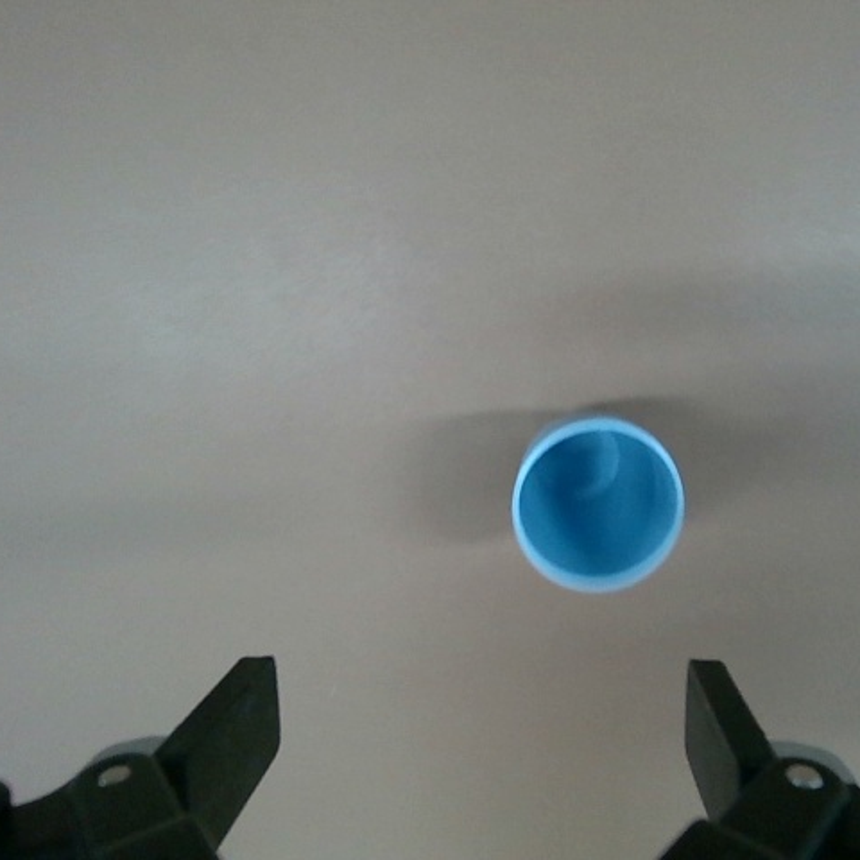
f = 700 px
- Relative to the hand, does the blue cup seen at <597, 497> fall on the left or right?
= right
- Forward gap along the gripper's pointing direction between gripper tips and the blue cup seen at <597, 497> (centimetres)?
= 24.5
